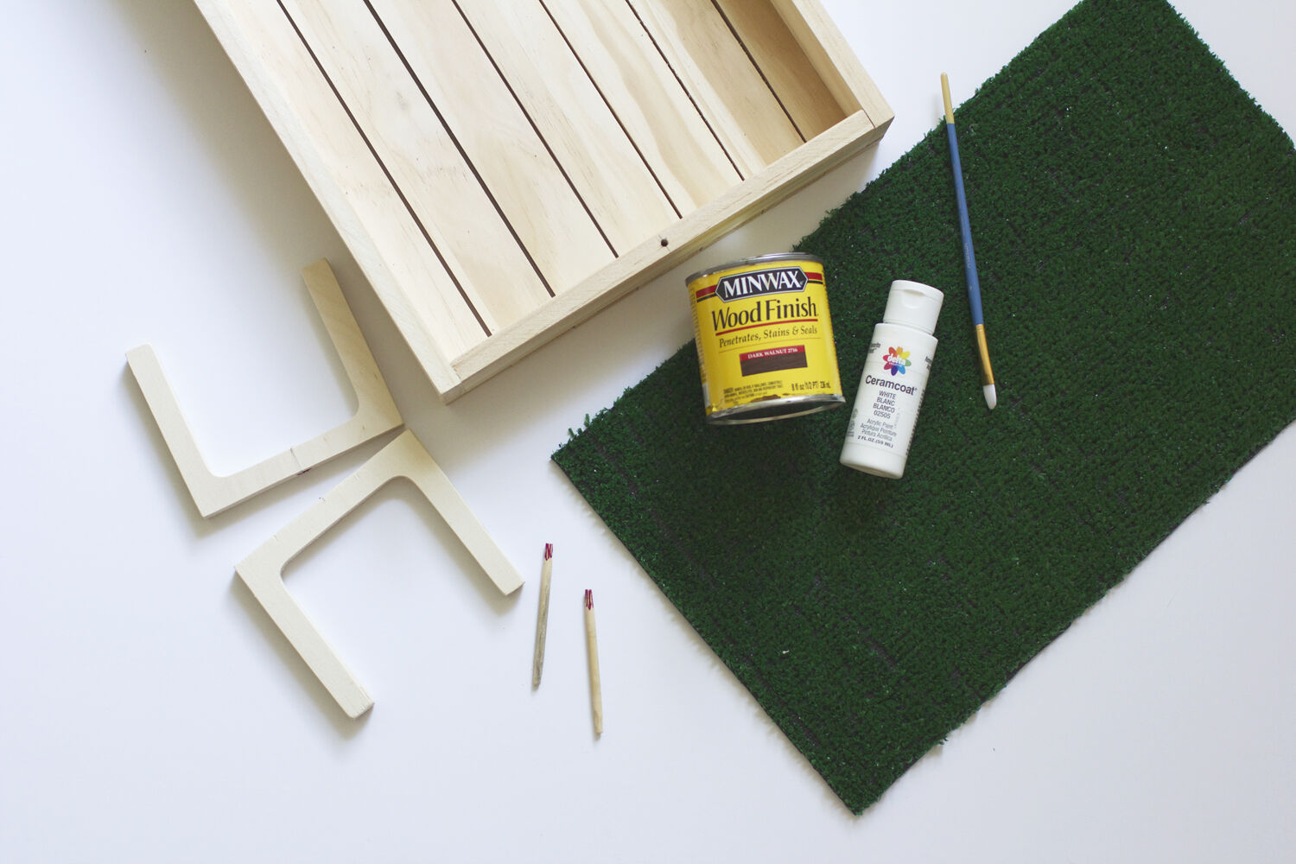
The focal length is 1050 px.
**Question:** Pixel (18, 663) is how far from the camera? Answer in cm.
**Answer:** Approx. 58 centimeters.

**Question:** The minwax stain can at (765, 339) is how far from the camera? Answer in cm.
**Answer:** Approx. 51 centimeters.

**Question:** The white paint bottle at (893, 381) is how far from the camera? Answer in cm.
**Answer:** Approx. 55 centimeters.

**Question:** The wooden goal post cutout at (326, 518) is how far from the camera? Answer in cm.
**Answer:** Approx. 57 centimeters.

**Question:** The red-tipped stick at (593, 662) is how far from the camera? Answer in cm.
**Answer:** Approx. 57 centimeters.

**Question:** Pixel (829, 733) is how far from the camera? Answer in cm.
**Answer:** Approx. 57 centimeters.

